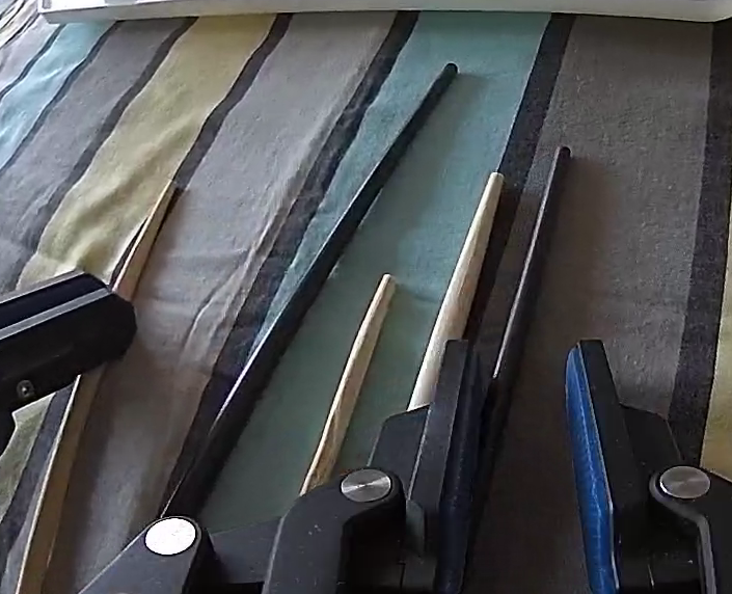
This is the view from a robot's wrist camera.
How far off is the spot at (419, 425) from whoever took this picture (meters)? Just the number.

0.099

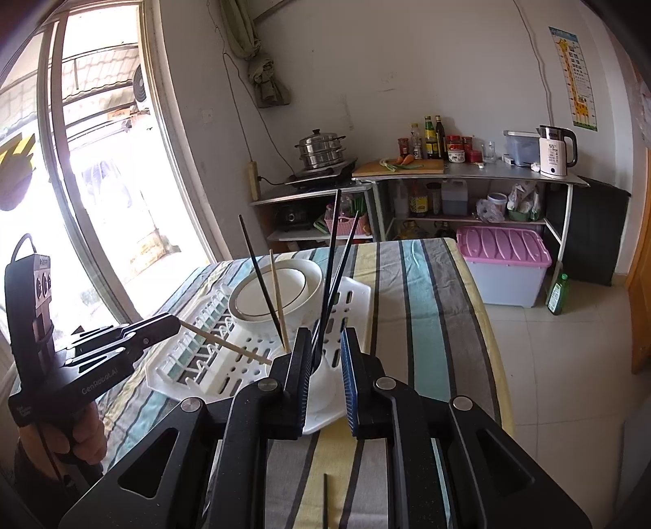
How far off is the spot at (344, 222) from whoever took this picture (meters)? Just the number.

1.277

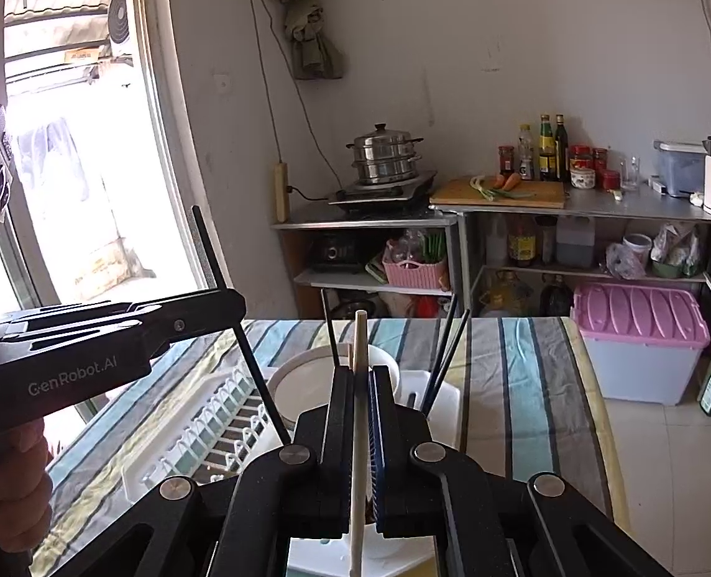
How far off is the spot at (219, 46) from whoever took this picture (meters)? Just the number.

1.141

